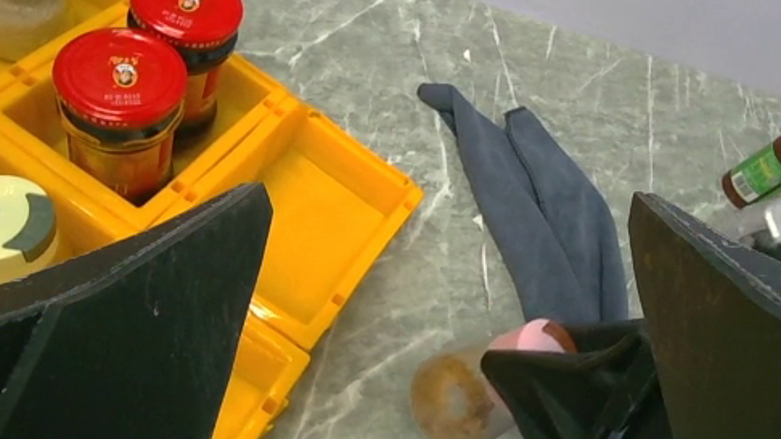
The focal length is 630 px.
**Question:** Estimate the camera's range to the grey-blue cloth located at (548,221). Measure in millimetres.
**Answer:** The depth of the grey-blue cloth located at (548,221) is 589 mm.

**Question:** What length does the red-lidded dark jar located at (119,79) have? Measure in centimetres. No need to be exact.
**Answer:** Judging from the image, the red-lidded dark jar located at (119,79) is about 9 cm long.

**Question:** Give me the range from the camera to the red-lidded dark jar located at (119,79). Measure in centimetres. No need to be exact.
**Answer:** Looking through the camera, the red-lidded dark jar located at (119,79) is about 34 cm away.

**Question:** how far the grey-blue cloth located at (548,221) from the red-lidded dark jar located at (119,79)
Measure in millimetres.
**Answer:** The grey-blue cloth located at (548,221) and the red-lidded dark jar located at (119,79) sit about 379 mm from each other.

